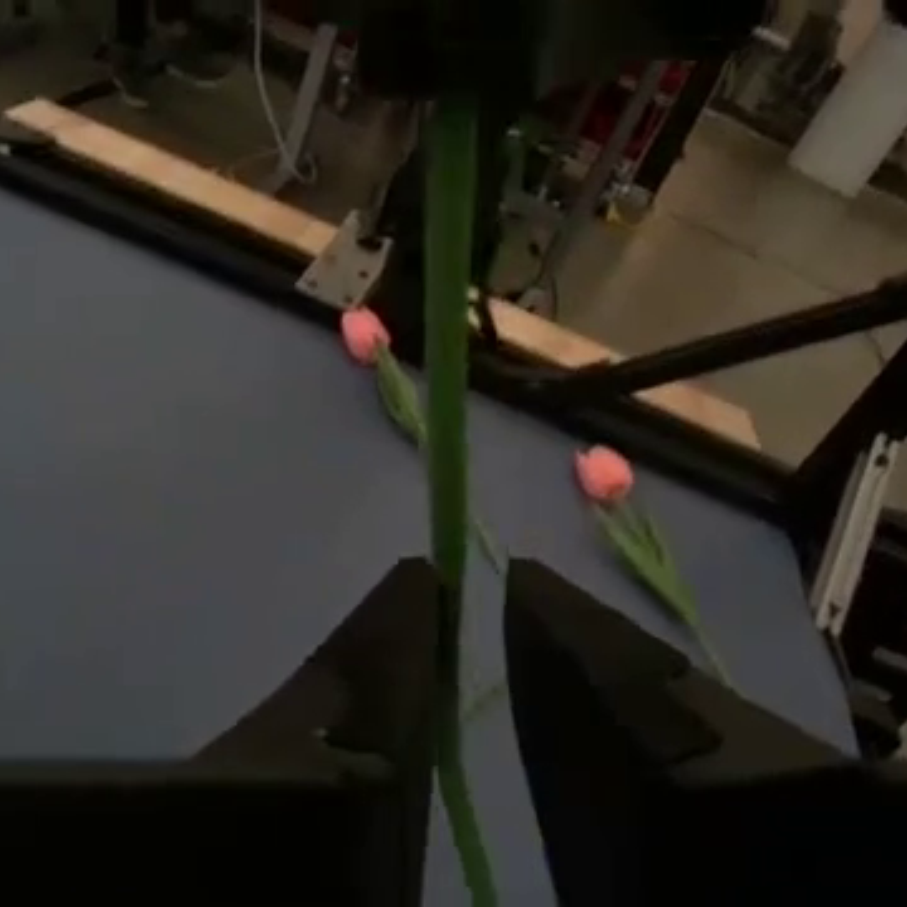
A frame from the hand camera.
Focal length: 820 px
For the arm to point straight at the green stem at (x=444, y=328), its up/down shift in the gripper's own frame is 3.8 centimetres up.
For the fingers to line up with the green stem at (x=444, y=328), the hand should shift 0.5 centimetres to the left.
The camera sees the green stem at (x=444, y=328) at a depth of 9.3 centimetres.
